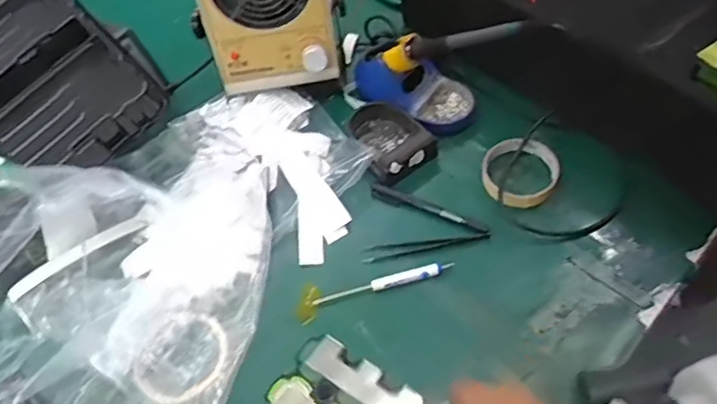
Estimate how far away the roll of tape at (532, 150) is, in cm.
68.3
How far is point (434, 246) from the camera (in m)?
0.65
